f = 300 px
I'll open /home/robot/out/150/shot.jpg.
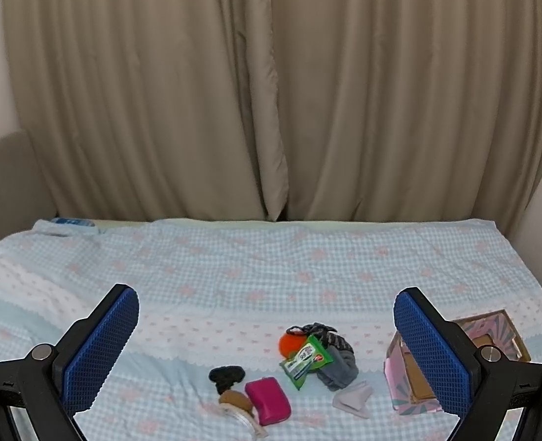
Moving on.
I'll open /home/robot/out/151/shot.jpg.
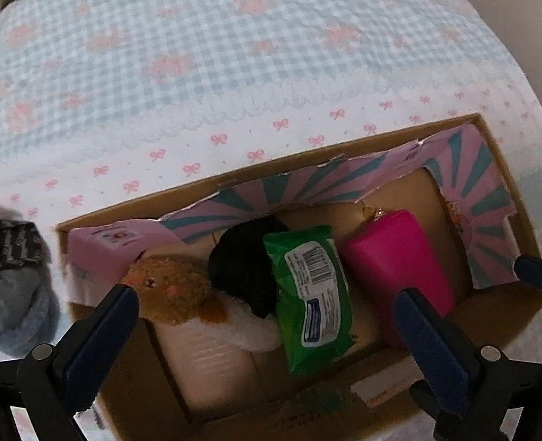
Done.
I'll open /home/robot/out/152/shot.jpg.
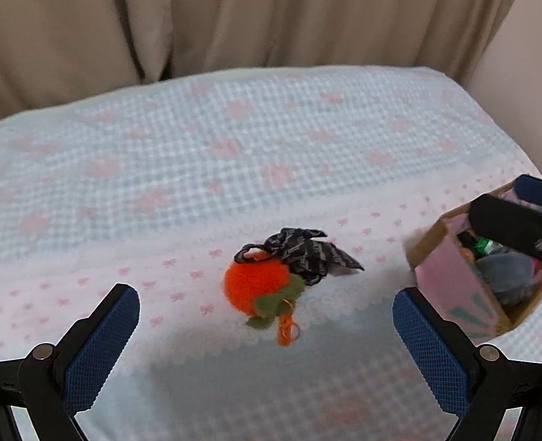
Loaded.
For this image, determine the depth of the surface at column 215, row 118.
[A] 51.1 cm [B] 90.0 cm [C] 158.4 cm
[A] 51.1 cm
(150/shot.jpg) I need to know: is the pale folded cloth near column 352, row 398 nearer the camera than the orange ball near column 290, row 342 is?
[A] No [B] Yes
[B] Yes
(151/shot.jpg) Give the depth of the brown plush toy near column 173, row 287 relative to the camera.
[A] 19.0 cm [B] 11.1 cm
[A] 19.0 cm
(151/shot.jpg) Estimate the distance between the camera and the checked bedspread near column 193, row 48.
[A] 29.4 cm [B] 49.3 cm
[A] 29.4 cm
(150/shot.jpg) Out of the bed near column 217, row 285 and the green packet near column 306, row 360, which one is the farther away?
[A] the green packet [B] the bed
[B] the bed
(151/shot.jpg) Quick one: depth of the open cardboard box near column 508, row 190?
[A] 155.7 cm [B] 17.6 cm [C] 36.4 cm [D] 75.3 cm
[B] 17.6 cm
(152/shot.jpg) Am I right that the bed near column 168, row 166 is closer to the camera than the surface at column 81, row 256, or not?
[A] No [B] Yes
[A] No
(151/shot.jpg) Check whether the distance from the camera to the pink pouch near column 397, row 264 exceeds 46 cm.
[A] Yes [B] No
[B] No
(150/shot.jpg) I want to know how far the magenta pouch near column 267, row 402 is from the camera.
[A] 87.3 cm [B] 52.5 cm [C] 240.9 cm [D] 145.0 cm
[B] 52.5 cm
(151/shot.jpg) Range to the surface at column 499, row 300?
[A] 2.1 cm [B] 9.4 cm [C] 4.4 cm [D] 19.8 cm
[D] 19.8 cm
